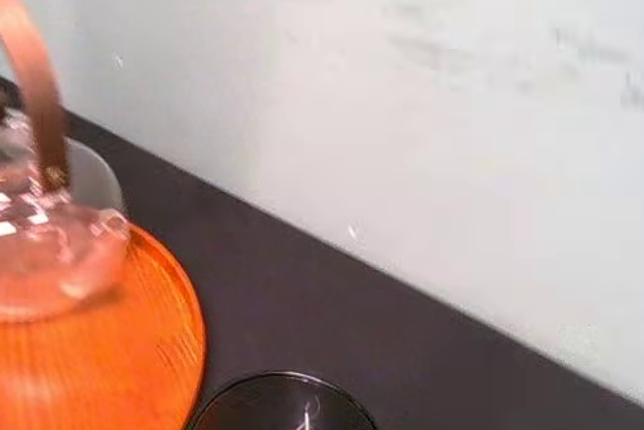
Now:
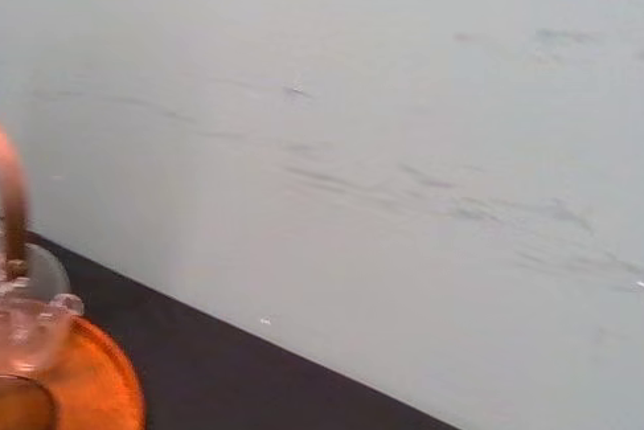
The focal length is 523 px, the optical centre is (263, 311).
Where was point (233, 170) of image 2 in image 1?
[319, 44]
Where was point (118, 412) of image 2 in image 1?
[178, 343]
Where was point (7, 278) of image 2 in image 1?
[46, 191]
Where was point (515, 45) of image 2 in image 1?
out of view
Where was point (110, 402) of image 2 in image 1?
[170, 331]
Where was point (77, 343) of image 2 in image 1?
[136, 259]
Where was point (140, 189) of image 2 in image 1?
[209, 72]
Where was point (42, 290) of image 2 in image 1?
[91, 202]
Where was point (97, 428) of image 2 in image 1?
[155, 361]
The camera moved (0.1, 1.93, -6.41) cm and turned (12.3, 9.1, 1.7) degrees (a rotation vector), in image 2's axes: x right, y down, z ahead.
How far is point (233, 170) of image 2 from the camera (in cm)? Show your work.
In image 1: (319, 44)
Lens distortion: small
With the camera's turn undone = (319, 44) rotated by (-12.3, -9.1, -1.7) degrees = (229, 174)
Parallax in x = 229 - 233 = -4 px, too small to triangulate
Estimated depth ≈ 46.3 cm
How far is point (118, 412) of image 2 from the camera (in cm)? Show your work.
In image 1: (178, 343)
Lens distortion: small
With the camera's turn undone = (178, 343) rotated by (-12.3, -9.1, -1.7) degrees = (87, 467)
Parallax in y = 467 - 412 = 55 px
Pixels from centre = 467 - 311 = 156 px
Depth = (focal length × move down - pixels from centre × move ahead) / parallax = (523 × 1.93 - 156 × (-6.41)) / 55 = (1009.39 - (-999.96)) / 55 = 2009.35 / 55 = 36.5 cm
